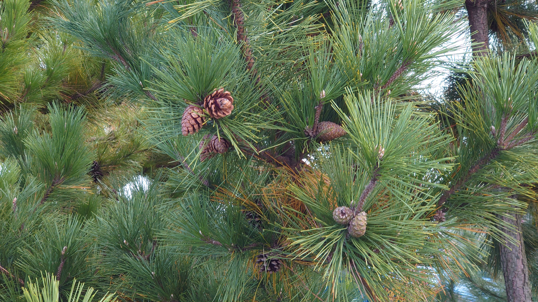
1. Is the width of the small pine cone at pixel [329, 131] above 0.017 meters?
Yes
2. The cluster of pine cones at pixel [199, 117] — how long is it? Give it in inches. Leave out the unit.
4.1
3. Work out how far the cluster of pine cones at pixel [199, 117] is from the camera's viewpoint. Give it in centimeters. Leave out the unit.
78.5
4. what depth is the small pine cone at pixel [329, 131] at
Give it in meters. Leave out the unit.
0.882
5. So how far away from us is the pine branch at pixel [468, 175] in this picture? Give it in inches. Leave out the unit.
35.1
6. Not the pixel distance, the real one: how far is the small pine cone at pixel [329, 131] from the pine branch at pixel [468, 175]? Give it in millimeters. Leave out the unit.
244
